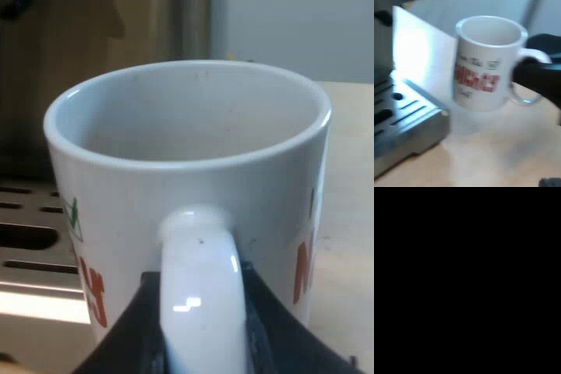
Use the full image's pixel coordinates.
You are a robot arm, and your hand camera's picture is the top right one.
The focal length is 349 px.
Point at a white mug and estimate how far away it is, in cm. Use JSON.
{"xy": [485, 60], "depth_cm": 39.4}
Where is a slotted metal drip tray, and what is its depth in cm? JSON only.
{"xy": [405, 112], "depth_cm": 47.2}
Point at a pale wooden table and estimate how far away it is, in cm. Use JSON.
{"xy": [474, 179], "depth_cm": 47.9}
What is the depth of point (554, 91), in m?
0.37
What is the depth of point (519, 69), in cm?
40.2
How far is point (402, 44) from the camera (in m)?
0.73
